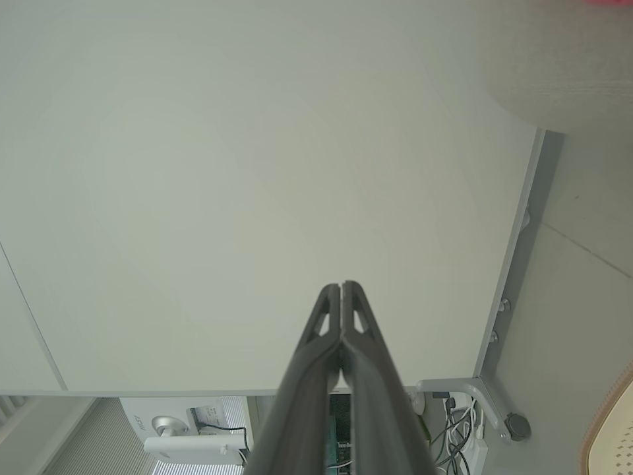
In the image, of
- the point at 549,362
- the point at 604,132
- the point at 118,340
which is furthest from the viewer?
the point at 118,340

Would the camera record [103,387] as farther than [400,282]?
Yes

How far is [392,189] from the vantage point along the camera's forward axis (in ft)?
2.316

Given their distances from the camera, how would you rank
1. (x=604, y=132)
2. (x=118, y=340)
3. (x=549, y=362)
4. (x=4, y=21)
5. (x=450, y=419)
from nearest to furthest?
(x=604, y=132)
(x=4, y=21)
(x=549, y=362)
(x=118, y=340)
(x=450, y=419)

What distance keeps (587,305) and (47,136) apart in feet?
3.670

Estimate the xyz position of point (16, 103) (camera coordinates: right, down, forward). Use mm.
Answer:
(-571, -255, 649)

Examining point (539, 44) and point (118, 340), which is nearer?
point (539, 44)

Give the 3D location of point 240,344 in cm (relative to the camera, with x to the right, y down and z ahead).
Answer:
(-20.2, 28.4, 85.3)

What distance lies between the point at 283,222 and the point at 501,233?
0.513 m

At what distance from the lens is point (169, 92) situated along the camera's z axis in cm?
65.0

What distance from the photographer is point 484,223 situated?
2.393ft

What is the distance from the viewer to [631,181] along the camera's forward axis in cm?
50.7

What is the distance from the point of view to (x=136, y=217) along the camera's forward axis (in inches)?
28.90

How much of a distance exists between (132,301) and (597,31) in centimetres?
92.4

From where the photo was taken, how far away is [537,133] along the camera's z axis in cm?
65.7

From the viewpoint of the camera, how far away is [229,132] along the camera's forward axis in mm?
673

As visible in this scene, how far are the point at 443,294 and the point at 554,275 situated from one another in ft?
0.818

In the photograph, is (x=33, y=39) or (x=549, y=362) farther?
(x=549, y=362)

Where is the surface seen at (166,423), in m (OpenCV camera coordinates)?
(-0.615, 0.763, 1.293)

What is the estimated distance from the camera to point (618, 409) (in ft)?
1.192

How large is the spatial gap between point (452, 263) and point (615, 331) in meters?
0.337

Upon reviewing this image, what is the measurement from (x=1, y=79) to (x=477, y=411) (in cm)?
147.5

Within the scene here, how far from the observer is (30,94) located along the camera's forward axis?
2.115 ft
